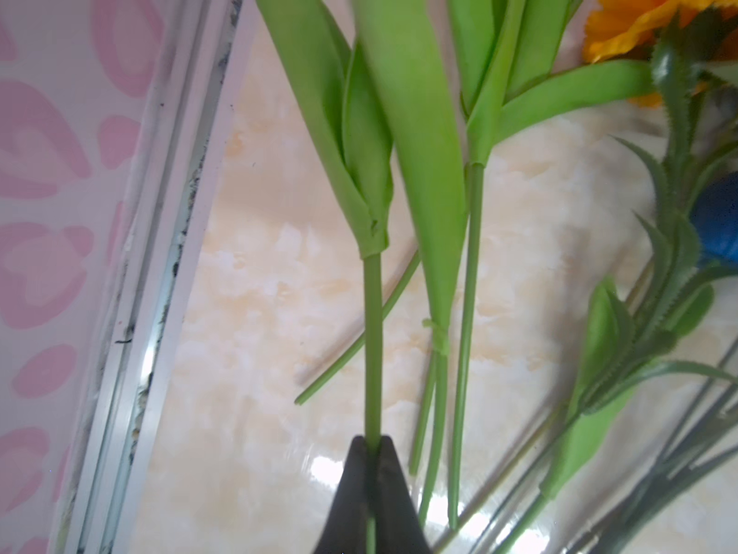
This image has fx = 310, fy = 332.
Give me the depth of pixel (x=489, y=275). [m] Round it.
around 0.16 m
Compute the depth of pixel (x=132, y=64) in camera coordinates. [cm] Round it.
around 19 cm
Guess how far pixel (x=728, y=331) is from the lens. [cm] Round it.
around 15 cm
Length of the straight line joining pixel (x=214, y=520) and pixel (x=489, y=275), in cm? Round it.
around 21 cm
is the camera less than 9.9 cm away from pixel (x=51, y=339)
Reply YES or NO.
NO
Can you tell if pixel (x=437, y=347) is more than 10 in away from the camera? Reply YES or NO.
NO
